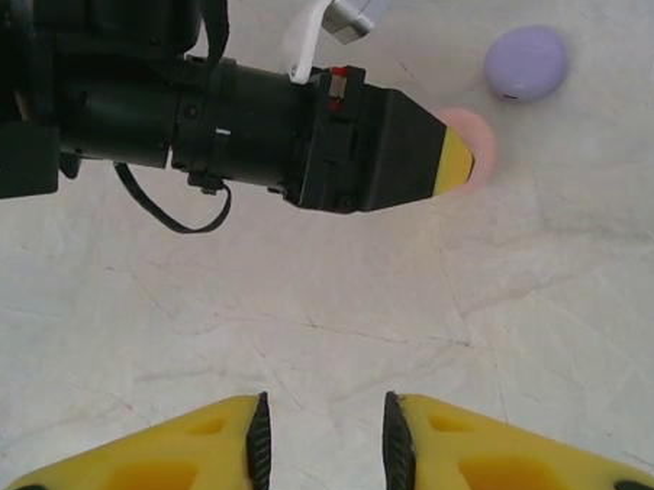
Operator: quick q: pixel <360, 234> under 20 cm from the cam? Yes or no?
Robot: no
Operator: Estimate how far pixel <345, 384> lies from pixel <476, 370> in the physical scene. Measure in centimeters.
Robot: 7.7 cm
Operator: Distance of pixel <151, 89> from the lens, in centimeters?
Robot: 23.7 cm
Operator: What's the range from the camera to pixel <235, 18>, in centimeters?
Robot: 49.2 cm
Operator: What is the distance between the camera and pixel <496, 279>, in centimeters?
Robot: 32.9 cm
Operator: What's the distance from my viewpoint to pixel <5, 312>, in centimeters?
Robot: 48.3 cm
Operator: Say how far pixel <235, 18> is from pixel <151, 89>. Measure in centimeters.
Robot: 28.9 cm
